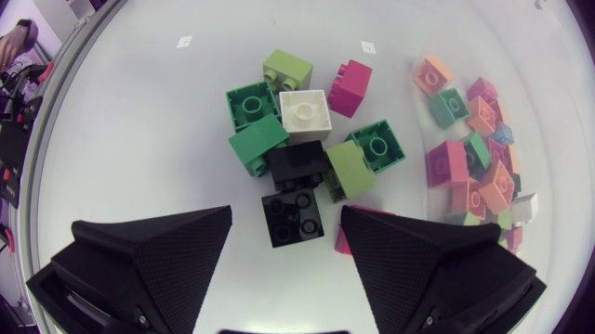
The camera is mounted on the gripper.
> Checking: how far is the black brick @ x=292, y=217 from my camera right now? Tell me briefly.
Roughly 11.7 cm from the viewpoint.
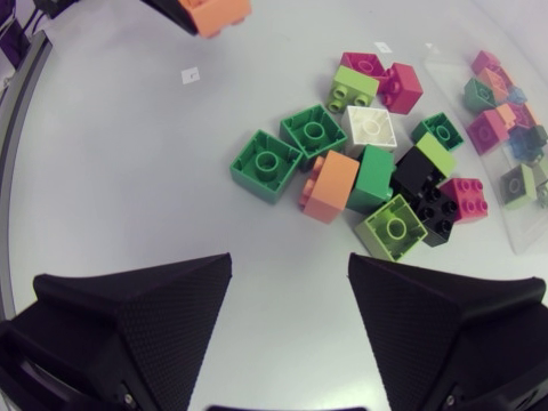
> Checking: how far is the held orange brick @ x=212, y=14 from my camera right now? Tell me briefly.
Roughly 9.9 cm from the viewpoint.
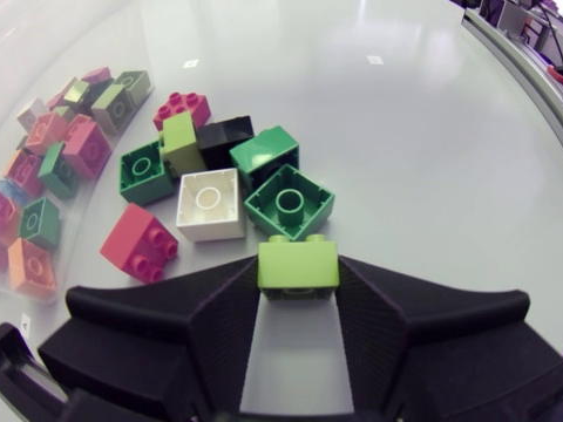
> Checking: how far is the lime brick @ x=298, y=264 from my camera right now? Tell me briefly.
Roughly 10.5 cm from the viewpoint.
